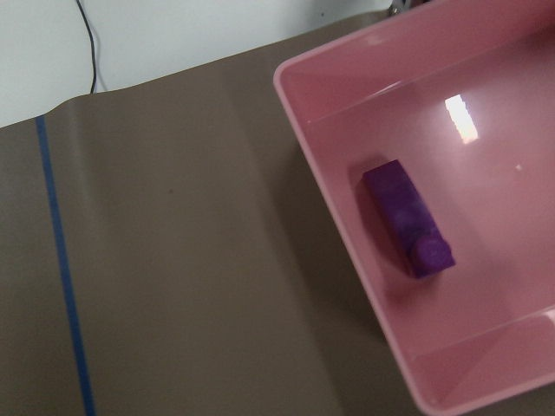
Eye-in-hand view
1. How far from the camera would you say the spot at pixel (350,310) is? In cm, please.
34.0 cm
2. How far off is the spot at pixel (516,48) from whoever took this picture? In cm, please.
35.0 cm
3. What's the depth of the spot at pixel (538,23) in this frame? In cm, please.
33.9 cm
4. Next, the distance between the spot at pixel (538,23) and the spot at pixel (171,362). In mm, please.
432 mm
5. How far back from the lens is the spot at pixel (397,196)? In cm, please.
31.1 cm
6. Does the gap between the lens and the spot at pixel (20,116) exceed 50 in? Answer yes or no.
no
